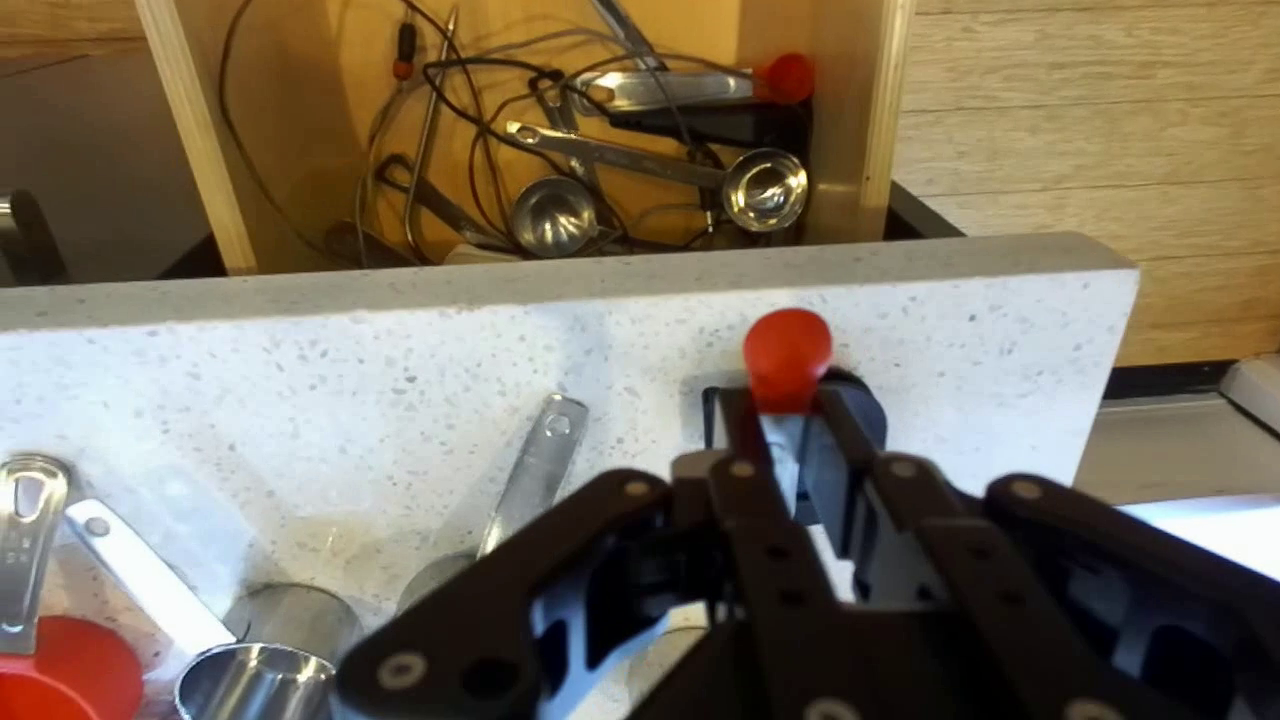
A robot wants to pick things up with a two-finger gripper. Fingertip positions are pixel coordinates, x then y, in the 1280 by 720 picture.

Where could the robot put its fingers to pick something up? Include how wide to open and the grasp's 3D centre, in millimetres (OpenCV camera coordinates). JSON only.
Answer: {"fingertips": [[488, 442], [587, 483]], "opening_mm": 40, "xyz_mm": [-38, 36, 260]}

